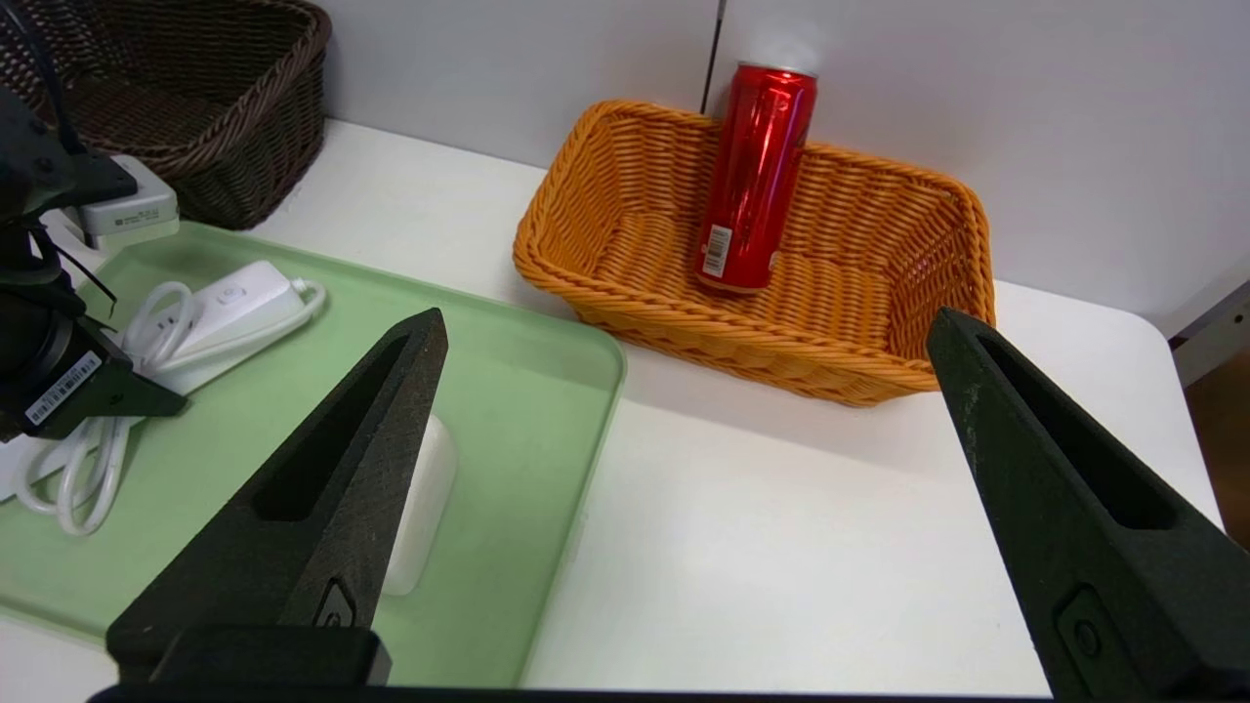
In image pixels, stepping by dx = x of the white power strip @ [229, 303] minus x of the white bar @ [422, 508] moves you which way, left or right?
left
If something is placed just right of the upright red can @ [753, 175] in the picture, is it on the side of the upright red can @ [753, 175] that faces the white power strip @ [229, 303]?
no
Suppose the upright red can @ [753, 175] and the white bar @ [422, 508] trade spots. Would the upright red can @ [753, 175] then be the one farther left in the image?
yes
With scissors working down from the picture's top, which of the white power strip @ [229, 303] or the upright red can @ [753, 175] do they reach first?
the upright red can
